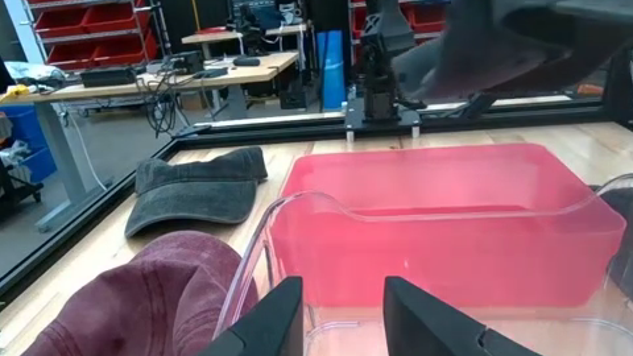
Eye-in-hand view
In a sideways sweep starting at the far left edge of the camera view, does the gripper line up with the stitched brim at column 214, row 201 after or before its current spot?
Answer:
before
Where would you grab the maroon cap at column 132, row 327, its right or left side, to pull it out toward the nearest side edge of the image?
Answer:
left
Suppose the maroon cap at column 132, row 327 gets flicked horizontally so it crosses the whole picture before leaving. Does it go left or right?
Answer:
right
